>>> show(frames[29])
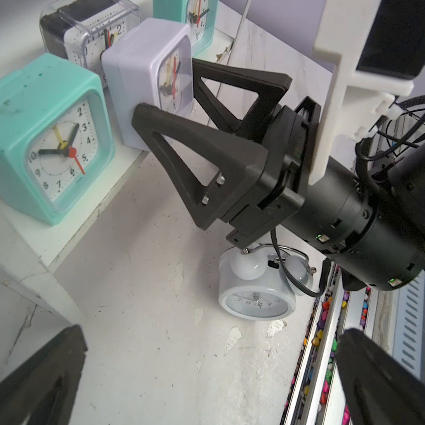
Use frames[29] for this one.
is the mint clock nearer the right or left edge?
left
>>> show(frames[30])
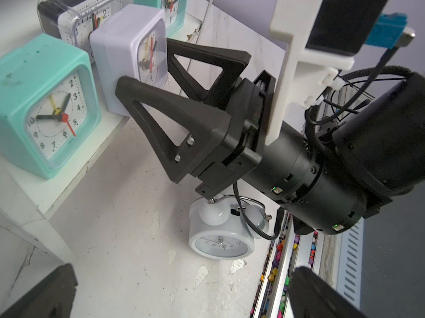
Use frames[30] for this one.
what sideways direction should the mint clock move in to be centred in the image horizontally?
right
